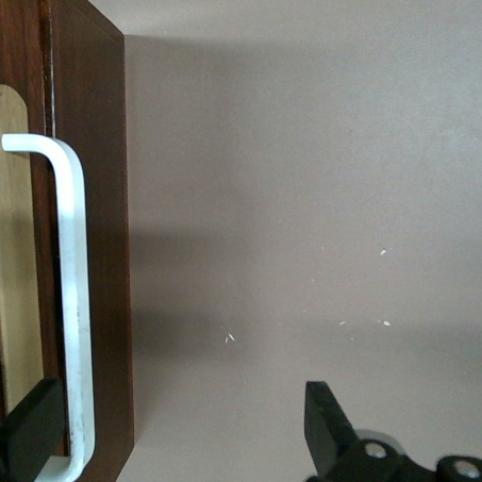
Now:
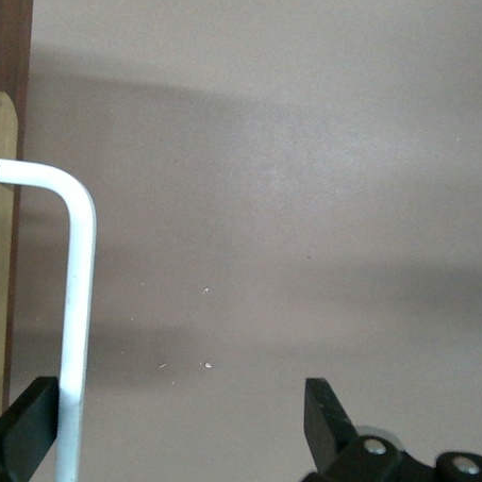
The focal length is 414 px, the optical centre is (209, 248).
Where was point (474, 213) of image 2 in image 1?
out of view
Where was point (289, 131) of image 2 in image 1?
[469, 87]
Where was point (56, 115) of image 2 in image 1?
[239, 101]
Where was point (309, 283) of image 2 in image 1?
out of view
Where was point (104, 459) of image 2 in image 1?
[290, 405]
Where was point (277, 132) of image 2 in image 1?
[455, 90]
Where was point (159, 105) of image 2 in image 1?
[332, 79]
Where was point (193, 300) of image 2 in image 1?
[370, 261]
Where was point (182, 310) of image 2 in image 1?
[360, 271]
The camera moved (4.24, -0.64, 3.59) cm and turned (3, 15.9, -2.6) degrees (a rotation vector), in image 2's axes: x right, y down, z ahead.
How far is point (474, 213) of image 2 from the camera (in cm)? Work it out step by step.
Same point in image 1: out of view, so can't triangulate
Depth: about 30.5 cm
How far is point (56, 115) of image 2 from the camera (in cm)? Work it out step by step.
Same point in image 1: (239, 101)
Lens distortion: small
With the camera's turn undone = (239, 101) rotated by (-3, -15.9, 2.6) degrees = (130, 122)
Shift in x = 130 - 56 = 74 px
Pixels from centre = 130 - 209 = -79 px
Depth = (focal length * move right - pixels from centre * move ahead) / shift = (414 * 4.24 - (-79) * 3.59) / 74 = (1755.36 - (-283.61)) / 74 = 2038.97 / 74 = 27.6 cm
